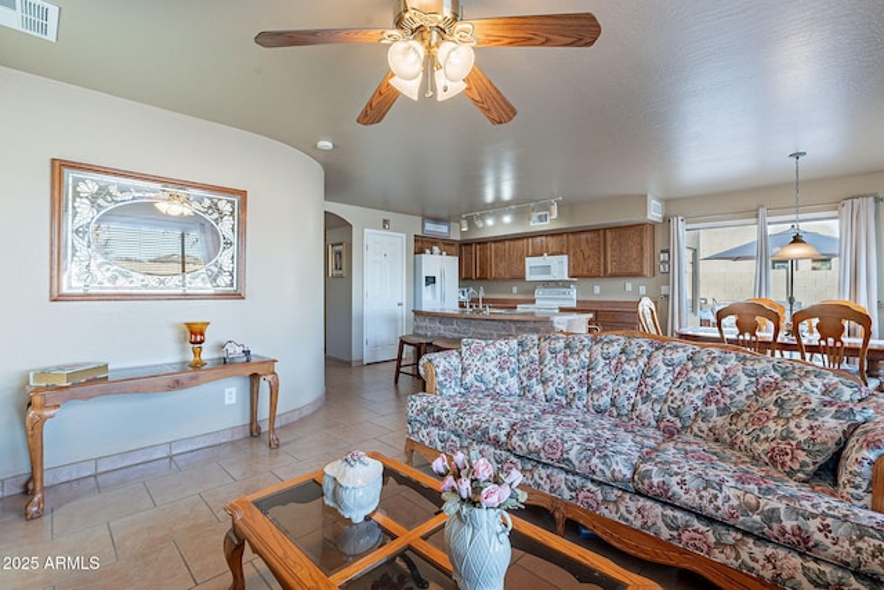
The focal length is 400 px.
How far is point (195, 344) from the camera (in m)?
2.824
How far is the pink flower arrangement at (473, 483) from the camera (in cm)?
107.3
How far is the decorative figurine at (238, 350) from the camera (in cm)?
304.3
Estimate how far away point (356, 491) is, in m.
1.463
